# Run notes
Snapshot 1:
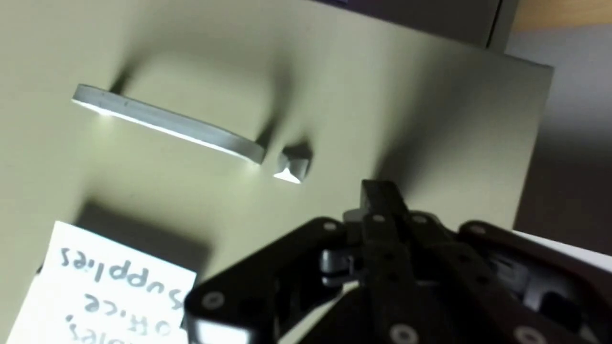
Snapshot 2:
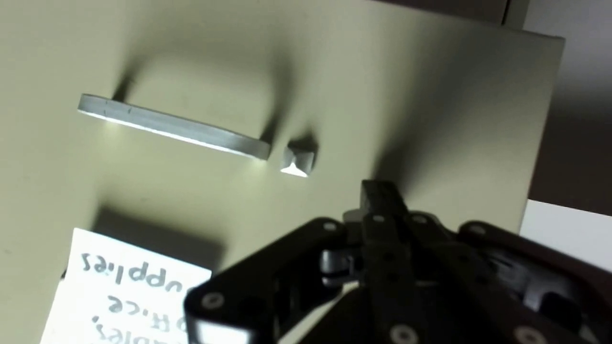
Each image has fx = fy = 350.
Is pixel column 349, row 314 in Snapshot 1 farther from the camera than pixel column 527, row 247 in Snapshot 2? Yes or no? No.
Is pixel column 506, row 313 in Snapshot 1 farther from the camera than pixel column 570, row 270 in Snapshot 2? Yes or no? No.
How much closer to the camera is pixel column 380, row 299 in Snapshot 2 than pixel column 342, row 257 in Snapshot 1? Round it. 4 centimetres.
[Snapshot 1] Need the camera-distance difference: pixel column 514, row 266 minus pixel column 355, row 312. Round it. About 2 centimetres.
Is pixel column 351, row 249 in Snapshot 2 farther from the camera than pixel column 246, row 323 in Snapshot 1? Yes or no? Yes.
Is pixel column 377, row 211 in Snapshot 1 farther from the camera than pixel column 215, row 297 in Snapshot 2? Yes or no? Yes.
